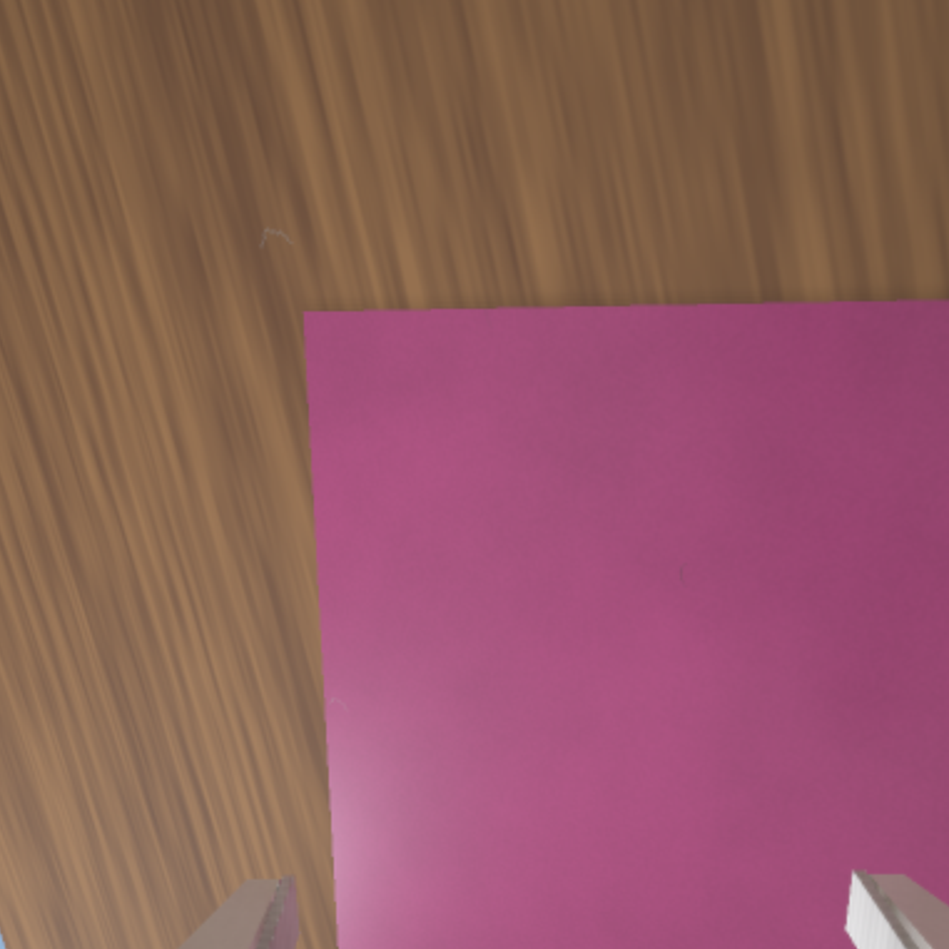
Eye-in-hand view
- quick check: the spot at (840, 310) left or right of the tool tip
A: right
B: left
- A
- How much approach distance remains between the fingertips and the spot at (840, 310)?
A: 32 mm
B: 18 mm
- A
- how far ahead of the gripper tips is the spot at (586, 384) along its axis
A: 417 mm
B: 198 mm
C: 94 mm
D: 44 mm
- D
- how much do we translate the arm in the plane at right angles to the fingers to target the spot at (586, 384)
A: right by 5 mm / up by 61 mm
B: right by 5 mm / down by 61 mm
- A
